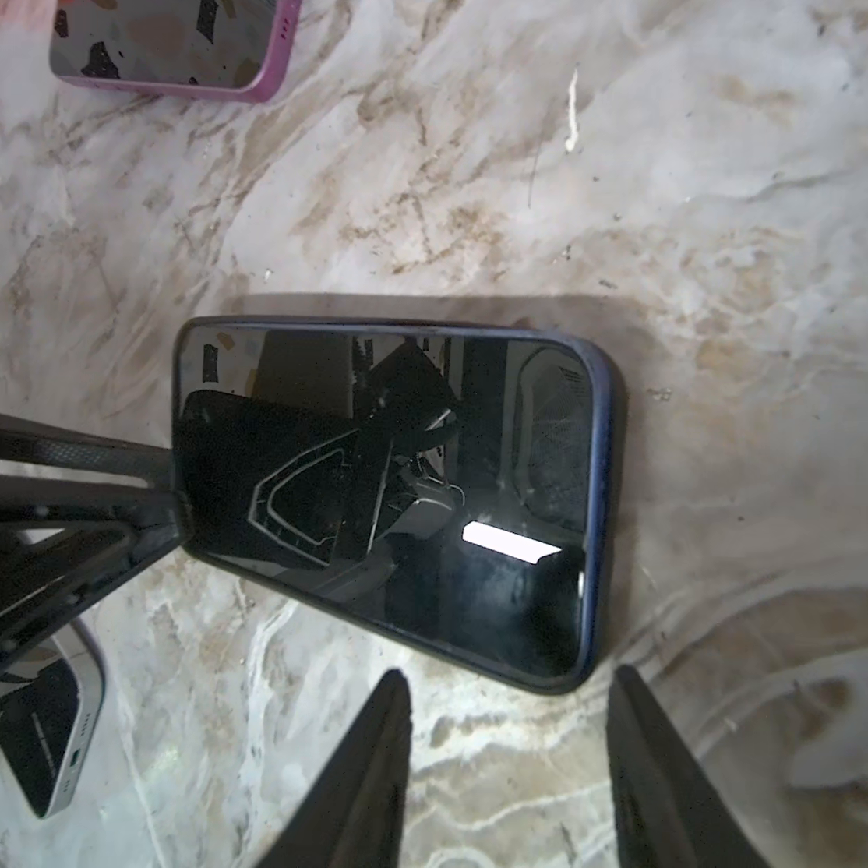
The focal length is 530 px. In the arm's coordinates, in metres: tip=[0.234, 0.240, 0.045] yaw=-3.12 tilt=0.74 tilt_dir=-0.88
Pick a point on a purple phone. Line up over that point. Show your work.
Purple phone: pixel (185, 22)
Going straight down, the gripper lands at: (551, 657)
Offset right in the image: about -0.138 m
Offset up in the image: about 0.185 m
Image right, in the arm's axes = (cos(yaw), sin(yaw)) = (cos(-3.12), sin(-3.12)) = (-1.000, -0.022)
Image up, in the arm's axes = (-sin(yaw), cos(yaw)) = (0.022, -1.000)
Move = offset right * image right + offset up * image up = -0.138 * (-1.000, -0.022) + 0.185 * (0.022, -1.000) = (0.142, -0.182) m
Goal = tip + move = (0.234, 0.240) + (0.142, -0.182) = (0.376, 0.058) m
Length of the move = sqrt(0.142^2 + (-0.182)^2) = 0.231 m
Lined up to begin with (within 0.02 m)? 0.231 >= 0.02, so no
